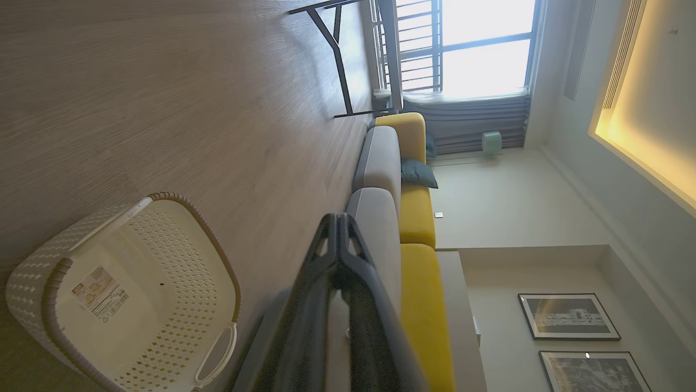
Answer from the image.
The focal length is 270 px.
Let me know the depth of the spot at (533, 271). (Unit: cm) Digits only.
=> 258.4
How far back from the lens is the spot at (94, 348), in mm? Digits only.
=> 385
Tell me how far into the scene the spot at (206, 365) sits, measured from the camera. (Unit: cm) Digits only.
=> 43.4
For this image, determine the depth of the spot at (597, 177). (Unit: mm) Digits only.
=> 2683
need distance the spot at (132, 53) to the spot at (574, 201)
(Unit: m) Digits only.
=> 3.695
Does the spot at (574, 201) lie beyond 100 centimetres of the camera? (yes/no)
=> Yes
